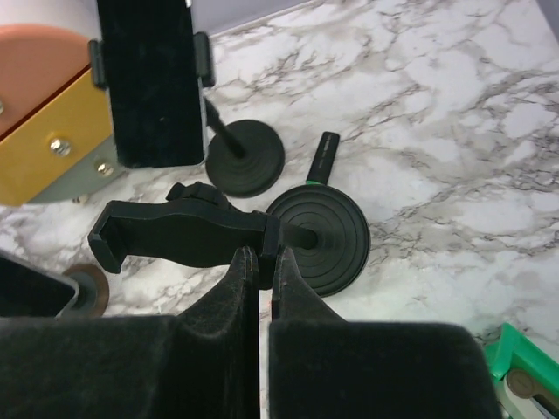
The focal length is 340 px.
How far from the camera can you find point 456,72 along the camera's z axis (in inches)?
17.31

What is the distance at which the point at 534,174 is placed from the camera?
0.389 m

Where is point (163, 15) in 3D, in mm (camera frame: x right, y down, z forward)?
(-86, -143, 246)

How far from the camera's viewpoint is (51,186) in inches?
17.06

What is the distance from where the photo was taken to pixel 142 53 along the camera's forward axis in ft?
0.818

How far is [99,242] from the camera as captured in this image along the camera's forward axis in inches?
5.26

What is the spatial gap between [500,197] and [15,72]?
0.518 meters

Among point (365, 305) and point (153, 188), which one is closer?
point (365, 305)

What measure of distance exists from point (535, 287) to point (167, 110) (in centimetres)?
40.5

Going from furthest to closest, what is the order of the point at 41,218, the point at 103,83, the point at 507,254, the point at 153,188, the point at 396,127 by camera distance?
1. the point at 41,218
2. the point at 153,188
3. the point at 396,127
4. the point at 507,254
5. the point at 103,83

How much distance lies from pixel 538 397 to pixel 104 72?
0.464 m

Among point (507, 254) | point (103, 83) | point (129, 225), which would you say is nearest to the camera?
point (129, 225)

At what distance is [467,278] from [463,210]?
0.077 m

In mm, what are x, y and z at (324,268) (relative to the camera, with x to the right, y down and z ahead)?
(40, 53, 325)

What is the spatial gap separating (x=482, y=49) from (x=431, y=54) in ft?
0.206

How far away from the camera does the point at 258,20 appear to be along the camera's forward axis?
1.751 ft

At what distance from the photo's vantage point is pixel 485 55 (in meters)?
0.437

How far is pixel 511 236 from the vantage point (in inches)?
14.91

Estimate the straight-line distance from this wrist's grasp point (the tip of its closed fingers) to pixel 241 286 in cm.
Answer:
5.2

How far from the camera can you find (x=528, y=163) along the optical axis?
39.3cm

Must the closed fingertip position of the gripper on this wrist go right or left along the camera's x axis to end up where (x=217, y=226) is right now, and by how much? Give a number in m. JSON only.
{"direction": "left", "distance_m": 0.020}

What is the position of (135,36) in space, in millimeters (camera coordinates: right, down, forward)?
(-107, -128, 247)

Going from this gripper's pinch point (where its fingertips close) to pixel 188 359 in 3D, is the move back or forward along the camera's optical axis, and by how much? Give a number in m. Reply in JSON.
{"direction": "back", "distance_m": 0.103}

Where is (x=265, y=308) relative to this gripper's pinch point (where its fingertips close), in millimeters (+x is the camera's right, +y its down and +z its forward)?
(-15, 98, 268)

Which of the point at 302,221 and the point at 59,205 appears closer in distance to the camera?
the point at 302,221

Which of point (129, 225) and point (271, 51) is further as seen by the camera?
point (271, 51)

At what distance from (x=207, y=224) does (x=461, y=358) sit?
0.378 feet
